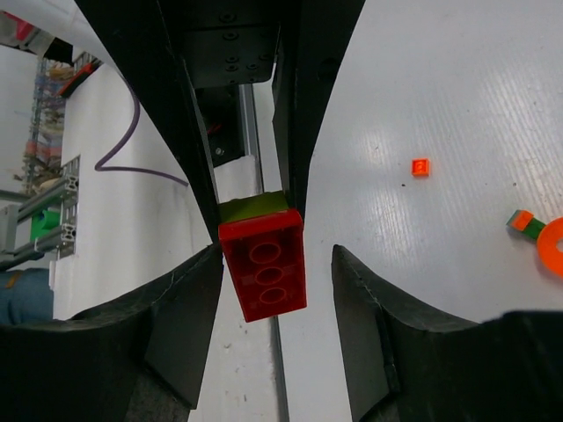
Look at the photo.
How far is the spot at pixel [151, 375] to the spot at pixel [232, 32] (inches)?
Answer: About 4.6in apart.
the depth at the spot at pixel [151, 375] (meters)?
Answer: That's 0.077m.
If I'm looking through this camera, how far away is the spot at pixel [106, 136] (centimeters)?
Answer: Close to 76.1cm.
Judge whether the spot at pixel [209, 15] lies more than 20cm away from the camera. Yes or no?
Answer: no
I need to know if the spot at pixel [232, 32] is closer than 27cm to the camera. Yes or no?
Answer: yes
